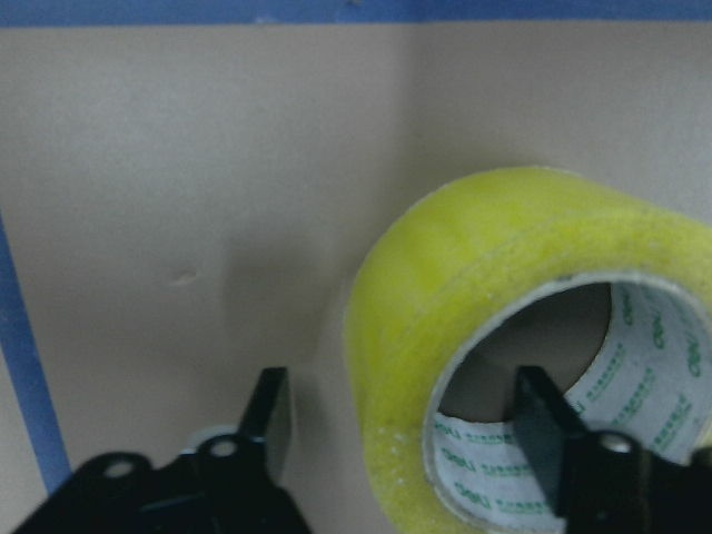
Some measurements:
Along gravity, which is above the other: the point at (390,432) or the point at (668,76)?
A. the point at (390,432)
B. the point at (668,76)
A
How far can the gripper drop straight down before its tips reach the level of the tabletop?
1.7 centimeters
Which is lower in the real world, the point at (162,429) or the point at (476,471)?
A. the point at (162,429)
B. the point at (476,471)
A
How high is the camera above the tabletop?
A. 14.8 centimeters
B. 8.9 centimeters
A
